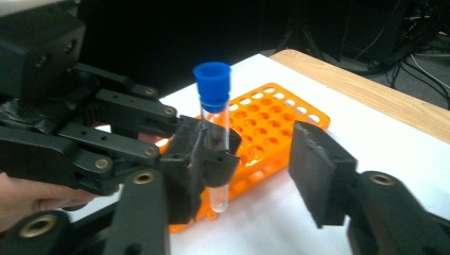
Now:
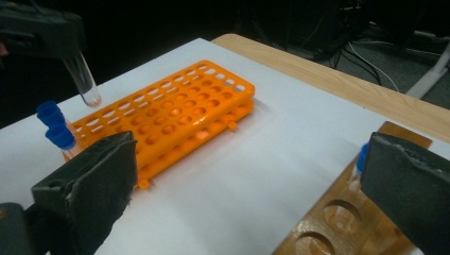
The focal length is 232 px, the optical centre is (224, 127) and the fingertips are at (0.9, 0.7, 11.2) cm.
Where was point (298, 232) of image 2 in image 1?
out of view
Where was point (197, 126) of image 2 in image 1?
[270, 159]
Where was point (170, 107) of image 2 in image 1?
[239, 135]
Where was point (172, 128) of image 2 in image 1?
[243, 157]
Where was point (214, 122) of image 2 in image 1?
[286, 155]
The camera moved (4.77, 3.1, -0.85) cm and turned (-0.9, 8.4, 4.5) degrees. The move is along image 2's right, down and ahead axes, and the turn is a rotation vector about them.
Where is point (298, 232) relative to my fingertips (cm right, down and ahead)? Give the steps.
Match in image 1: out of view, so can't triangulate
Depth by eye ≈ 14.4 cm
Right of the camera = (x − centre x) × depth ÷ focal length = (298 − 224) × 14.4 ÷ 232 = 4.6 cm
Down from the camera = (y − centre y) × depth ÷ focal length = (232 − 127) × 14.4 ÷ 232 = 6.5 cm
Offset = (right, down, depth) − fingertips = (4.6, 6.5, 14.4) − (0.9, 0.7, 11.2) = (3.7, 5.8, 3.2) cm
If I closed now, would that point be between the fingertips? no
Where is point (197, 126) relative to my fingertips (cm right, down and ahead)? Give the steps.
Match in image 1: (270, 159)
Lens distortion: small
Corrected for the turn = (270, 159) rotated by (0.9, -8.4, -4.5) degrees = (238, 152)
Disparity in x = 238 − 197 = 41 px
Pixels from centre = 238 − 224 = 14 px
Depth = (focal length × move right − pixels from centre × move ahead) ÷ disparity = (232 × 4.77 − 14 × (-0.85)) ÷ 41 = (1106.64 − (-11.9)) ÷ 41 = 1118.54 ÷ 41 = 27.3 cm
Right of the camera = (x − centre x) × depth ÷ focal length = (197 − 224) × 27.3 ÷ 232 = -3.2 cm
Down from the camera = (y − centre y) × depth ÷ focal length = (126 − 127) × 27.3 ÷ 232 = -0.1 cm
Offset = (right, down, depth) − fingertips = (-3.2, -0.1, 27.3) − (0.9, 0.7, 11.2) = (-4.1, -0.8, 16.1) cm
If I closed now, would that point be between the fingertips? no
